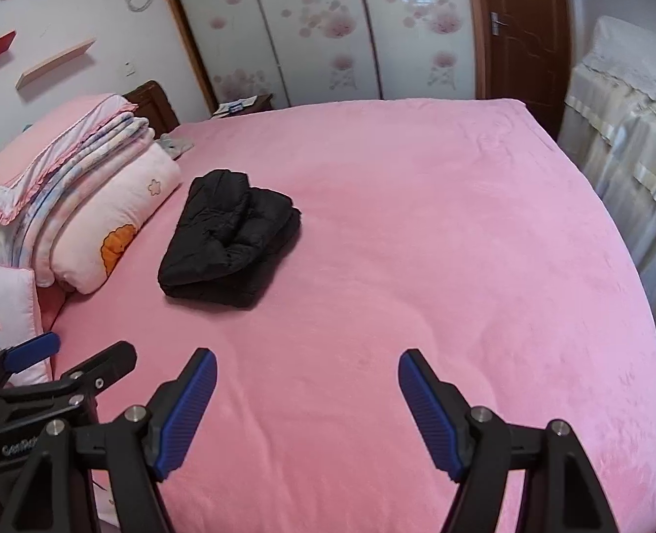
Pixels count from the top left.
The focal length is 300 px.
Of the two, point (x=99, y=152) and point (x=349, y=442), which is closest to the camera?
Answer: Point (x=349, y=442) is the nearer one.
what is distance of point (x=49, y=275) to the camera
(Unit: centimetres)
Answer: Its depth is about 63.2 cm.
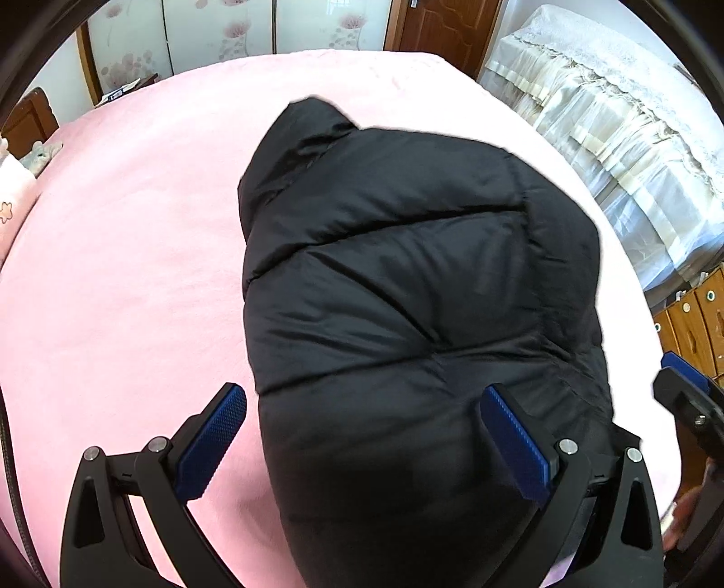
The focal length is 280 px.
Of the two, point (x=139, y=260) and point (x=548, y=163), which is closest to the camera?
Answer: Point (x=139, y=260) is the nearer one.
what is distance of point (x=482, y=94) to the camera
(Unit: centimetres)
Answer: Its depth is about 61.7 cm.
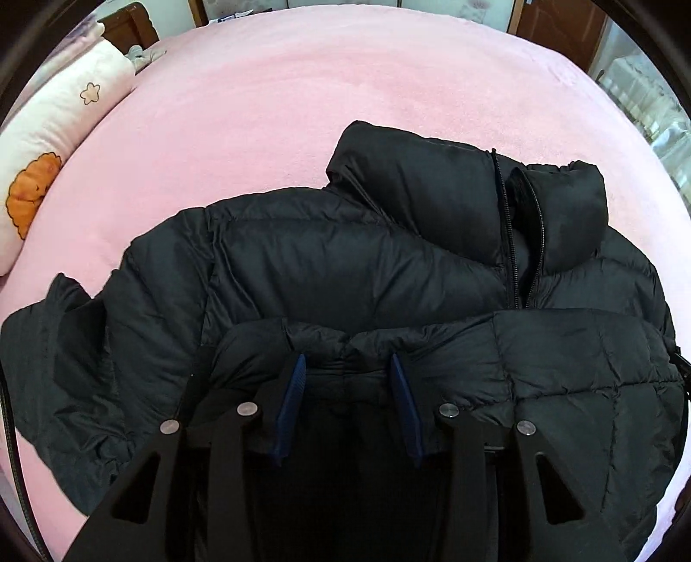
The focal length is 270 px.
Of the two, point (x=379, y=309) and point (x=239, y=498), which is closest to the camera?
Answer: Point (x=239, y=498) is the nearer one.
what is distance of point (x=513, y=224) to the camera
(Unit: centimetres)
Answer: Its depth is about 13.1 cm.
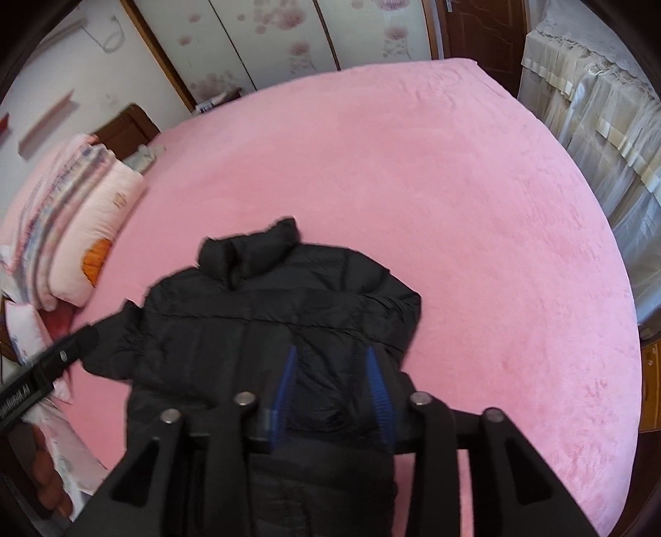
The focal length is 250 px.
Of the two, point (x=316, y=268) and point (x=429, y=340), which is closest to the camera?
Answer: Point (x=429, y=340) is the nearer one.
what is distance of point (x=205, y=281) to the camera
(Unit: centimetres)
Answer: Its depth is about 40.6 cm.
